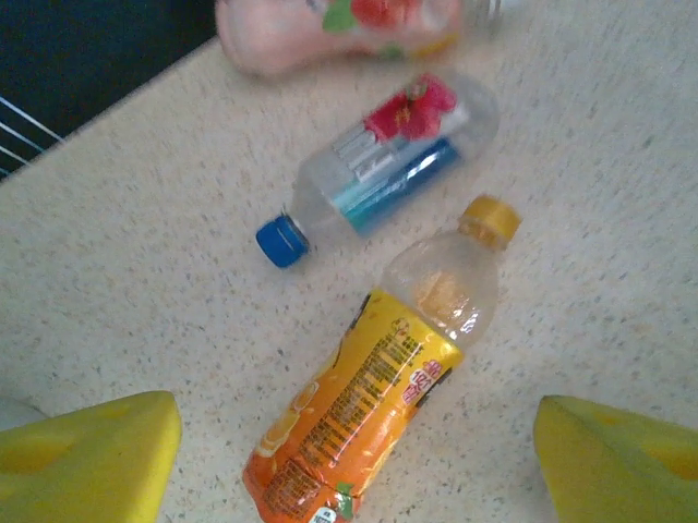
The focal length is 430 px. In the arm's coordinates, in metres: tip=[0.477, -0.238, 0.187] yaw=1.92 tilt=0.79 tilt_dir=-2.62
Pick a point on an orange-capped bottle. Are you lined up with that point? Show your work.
Orange-capped bottle: at (311, 469)
Going straight down, the gripper lands at: (398, 404)
Error right in the image ~ -0.041 m
Error up in the image ~ -0.030 m
Image right, in the arm's axes = (cos(yaw), sin(yaw)) = (cos(1.92), sin(1.92)) = (-0.342, 0.940)
Image up, in the arm's axes = (-sin(yaw), cos(yaw)) = (-0.940, -0.342)
Move = error right * image right + error up * image up = -0.041 * (-0.342, 0.940) + (-0.030) * (-0.940, -0.342) = (0.042, -0.028) m
Target = tip + move = (0.477, -0.238) + (0.042, -0.028) = (0.519, -0.266) m
Length of the move = sqrt(0.042**2 + (-0.028)**2) = 0.050 m
Lined up (within 0.02 m)? 0.050 >= 0.02, so no
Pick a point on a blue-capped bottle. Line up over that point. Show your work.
Blue-capped bottle: at (434, 125)
Going straight down, the gripper lands at: (398, 404)
Error right in the image ~ 0.025 m
Error up in the image ~ 0.151 m
Image right, in the arm's axes = (cos(yaw), sin(yaw)) = (cos(1.92), sin(1.92)) = (-0.342, 0.940)
Image up, in the arm's axes = (-sin(yaw), cos(yaw)) = (-0.940, -0.342)
Move = error right * image right + error up * image up = 0.025 * (-0.342, 0.940) + 0.151 * (-0.940, -0.342) = (-0.150, -0.028) m
Target = tip + move = (0.477, -0.238) + (-0.150, -0.028) = (0.327, -0.266) m
Length of the move = sqrt((-0.150)**2 + (-0.028)**2) = 0.153 m
Already lined up (within 0.02 m)? 0.153 >= 0.02, so no
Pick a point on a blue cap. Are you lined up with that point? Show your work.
Blue cap: at (281, 242)
Going straight down, the gripper lands at: (398, 404)
Error right in the image ~ -0.069 m
Error up in the image ~ 0.091 m
Image right, in the arm's axes = (cos(yaw), sin(yaw)) = (cos(1.92), sin(1.92)) = (-0.342, 0.940)
Image up, in the arm's axes = (-sin(yaw), cos(yaw)) = (-0.940, -0.342)
Move = error right * image right + error up * image up = -0.069 * (-0.342, 0.940) + 0.091 * (-0.940, -0.342) = (-0.062, -0.096) m
Target = tip + move = (0.477, -0.238) + (-0.062, -0.096) = (0.415, -0.334) m
Length of the move = sqrt((-0.062)**2 + (-0.096)**2) = 0.114 m
Lined up (within 0.02 m)? 0.114 >= 0.02, so no
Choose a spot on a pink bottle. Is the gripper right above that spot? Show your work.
Pink bottle: at (269, 37)
Going straight down, the gripper lands at: (398, 404)
Error right in the image ~ -0.083 m
Error up in the image ~ 0.240 m
Image right, in the arm's axes = (cos(yaw), sin(yaw)) = (cos(1.92), sin(1.92)) = (-0.342, 0.940)
Image up, in the arm's axes = (-sin(yaw), cos(yaw)) = (-0.940, -0.342)
Move = error right * image right + error up * image up = -0.083 * (-0.342, 0.940) + 0.240 * (-0.940, -0.342) = (-0.197, -0.160) m
Target = tip + move = (0.477, -0.238) + (-0.197, -0.160) = (0.280, -0.398) m
Length of the move = sqrt((-0.197)**2 + (-0.160)**2) = 0.254 m
Lined up (within 0.02 m)? 0.254 >= 0.02, so no
